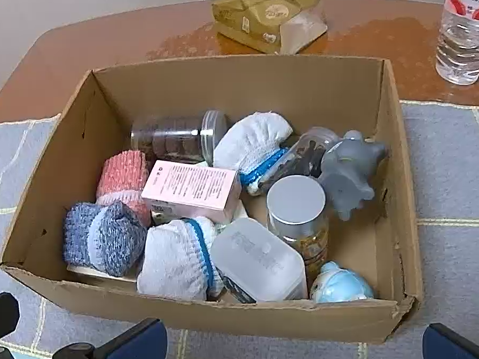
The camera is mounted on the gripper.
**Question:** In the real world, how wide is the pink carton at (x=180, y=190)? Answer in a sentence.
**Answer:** A gripper closing on the pink carton at (x=180, y=190) needs an opening of about 45 millimeters.

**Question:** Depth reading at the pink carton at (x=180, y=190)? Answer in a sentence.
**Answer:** Seen from the camera, the pink carton at (x=180, y=190) lies at a depth of 328 millimeters.

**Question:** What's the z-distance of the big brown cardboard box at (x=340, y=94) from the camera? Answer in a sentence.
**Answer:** From the viewpoint of this photo, the big brown cardboard box at (x=340, y=94) is 356 millimeters away.

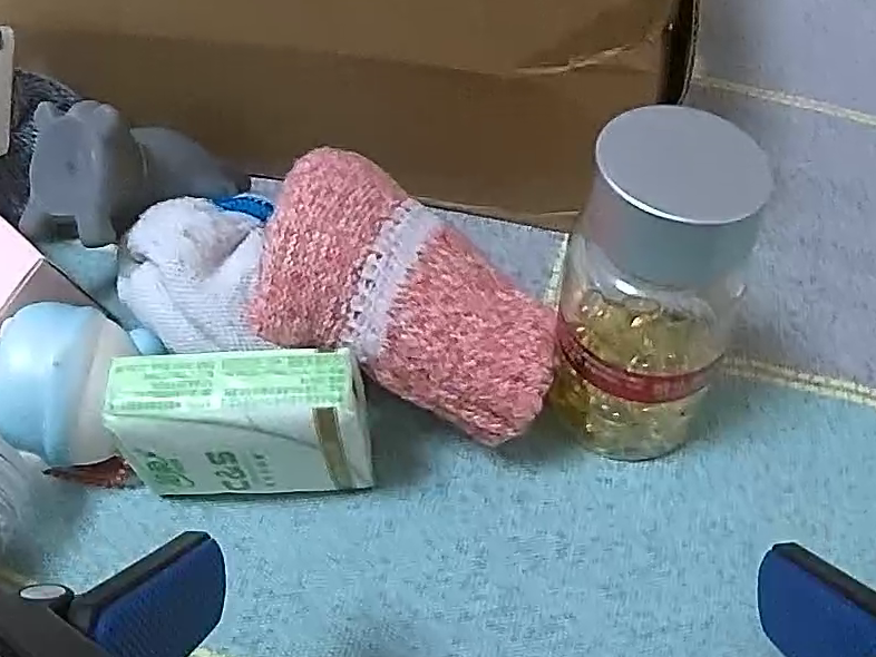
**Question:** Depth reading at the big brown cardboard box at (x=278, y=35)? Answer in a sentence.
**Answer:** Seen from the camera, the big brown cardboard box at (x=278, y=35) lies at a depth of 237 millimeters.

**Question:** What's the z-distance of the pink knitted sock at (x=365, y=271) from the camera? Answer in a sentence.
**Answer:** From the viewpoint of this photo, the pink knitted sock at (x=365, y=271) is 198 millimeters away.

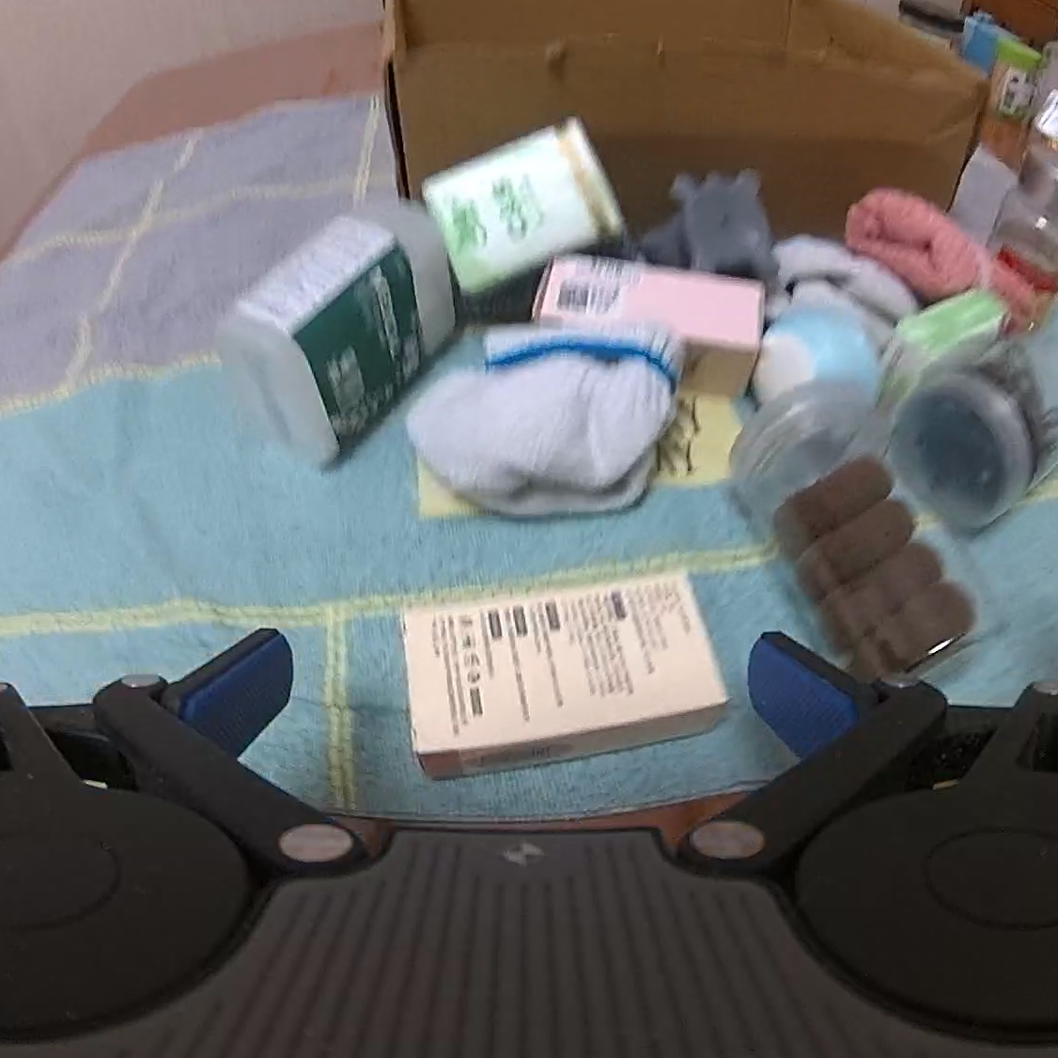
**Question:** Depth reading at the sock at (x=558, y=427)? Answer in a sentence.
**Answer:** Seen from the camera, the sock at (x=558, y=427) lies at a depth of 209 millimeters.

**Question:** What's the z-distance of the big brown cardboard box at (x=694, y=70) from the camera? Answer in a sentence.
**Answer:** From the viewpoint of this photo, the big brown cardboard box at (x=694, y=70) is 247 millimeters away.

